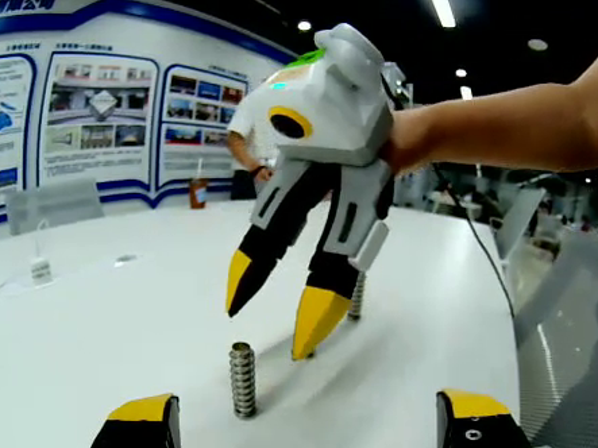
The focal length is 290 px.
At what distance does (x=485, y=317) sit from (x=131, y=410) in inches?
15.96

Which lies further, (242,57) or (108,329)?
(242,57)

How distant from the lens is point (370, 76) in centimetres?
14.2

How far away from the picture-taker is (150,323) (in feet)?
0.861

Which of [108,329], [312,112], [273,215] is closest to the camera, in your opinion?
[312,112]

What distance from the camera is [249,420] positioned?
15.7cm

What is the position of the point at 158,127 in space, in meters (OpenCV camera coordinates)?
(-1.144, -0.830, 2.074)

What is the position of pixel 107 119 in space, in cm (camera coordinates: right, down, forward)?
(-141.2, -83.5, 169.0)

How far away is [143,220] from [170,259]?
452 mm

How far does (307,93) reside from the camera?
0.141m

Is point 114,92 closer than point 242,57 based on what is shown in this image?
Yes

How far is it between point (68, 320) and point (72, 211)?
856mm

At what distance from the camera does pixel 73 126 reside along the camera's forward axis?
1.481 m

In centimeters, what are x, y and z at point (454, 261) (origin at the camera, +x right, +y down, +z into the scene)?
(35.7, 7.6, 58.5)

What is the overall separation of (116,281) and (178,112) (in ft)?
7.400

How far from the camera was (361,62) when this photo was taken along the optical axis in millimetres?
137

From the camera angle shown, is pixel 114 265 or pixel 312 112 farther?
pixel 114 265

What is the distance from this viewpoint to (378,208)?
171 mm

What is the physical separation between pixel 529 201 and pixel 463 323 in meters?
1.018

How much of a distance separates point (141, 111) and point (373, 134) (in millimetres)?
2335

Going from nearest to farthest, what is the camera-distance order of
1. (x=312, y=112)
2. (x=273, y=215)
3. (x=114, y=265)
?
(x=312, y=112) → (x=273, y=215) → (x=114, y=265)

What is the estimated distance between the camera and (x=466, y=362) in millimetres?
224

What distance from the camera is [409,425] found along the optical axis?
0.153 metres
